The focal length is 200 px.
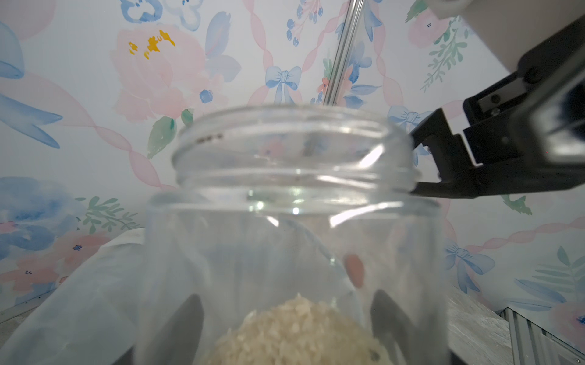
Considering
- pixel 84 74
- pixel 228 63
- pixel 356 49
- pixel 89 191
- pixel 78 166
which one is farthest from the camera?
pixel 356 49

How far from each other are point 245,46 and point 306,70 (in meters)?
0.230

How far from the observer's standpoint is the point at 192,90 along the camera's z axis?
1.396 feet

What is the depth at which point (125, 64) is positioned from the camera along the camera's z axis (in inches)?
13.20

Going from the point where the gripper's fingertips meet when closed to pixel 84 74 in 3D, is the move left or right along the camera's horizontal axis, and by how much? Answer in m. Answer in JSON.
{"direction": "left", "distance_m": 0.307}

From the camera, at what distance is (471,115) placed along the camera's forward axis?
0.151 m

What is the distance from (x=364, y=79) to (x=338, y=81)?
0.297ft

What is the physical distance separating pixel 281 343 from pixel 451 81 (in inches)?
28.07

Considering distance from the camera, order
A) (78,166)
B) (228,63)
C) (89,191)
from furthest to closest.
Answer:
(228,63), (89,191), (78,166)

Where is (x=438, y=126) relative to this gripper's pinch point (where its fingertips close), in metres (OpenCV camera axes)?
(0.111, -0.091, 0.055)

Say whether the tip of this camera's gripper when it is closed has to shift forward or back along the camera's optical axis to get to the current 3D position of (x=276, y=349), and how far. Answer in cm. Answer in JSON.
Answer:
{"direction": "back", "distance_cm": 3.0}

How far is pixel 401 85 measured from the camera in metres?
0.619

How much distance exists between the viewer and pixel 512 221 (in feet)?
1.715

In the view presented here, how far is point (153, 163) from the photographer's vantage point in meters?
0.434

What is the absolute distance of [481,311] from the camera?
536 millimetres

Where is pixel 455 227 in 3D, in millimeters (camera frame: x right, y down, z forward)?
(497, 116, 607)

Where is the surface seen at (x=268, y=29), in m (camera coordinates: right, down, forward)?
(-0.047, -0.350, 0.487)

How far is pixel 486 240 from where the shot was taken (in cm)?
56.6

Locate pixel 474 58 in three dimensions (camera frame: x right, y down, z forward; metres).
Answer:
(0.457, -0.293, 0.502)

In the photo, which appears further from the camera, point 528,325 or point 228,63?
point 528,325

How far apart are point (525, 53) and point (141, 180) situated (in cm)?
54.8

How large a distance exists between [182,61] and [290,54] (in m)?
0.296

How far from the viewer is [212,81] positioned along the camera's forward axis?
447 mm

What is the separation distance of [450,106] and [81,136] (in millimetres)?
820

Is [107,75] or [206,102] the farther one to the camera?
[206,102]

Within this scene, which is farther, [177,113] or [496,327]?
[496,327]

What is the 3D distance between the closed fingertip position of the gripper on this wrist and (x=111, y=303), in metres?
0.137
